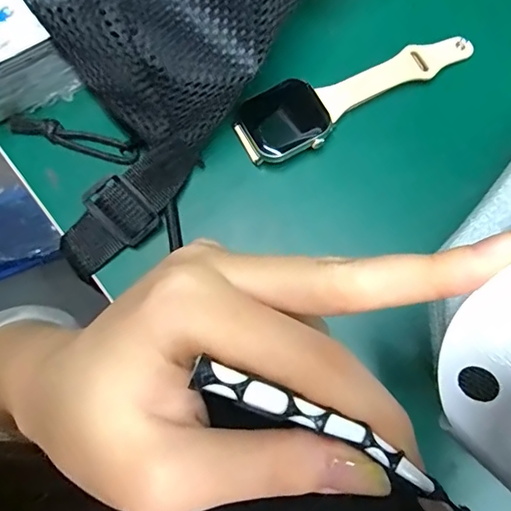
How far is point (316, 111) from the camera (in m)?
0.235
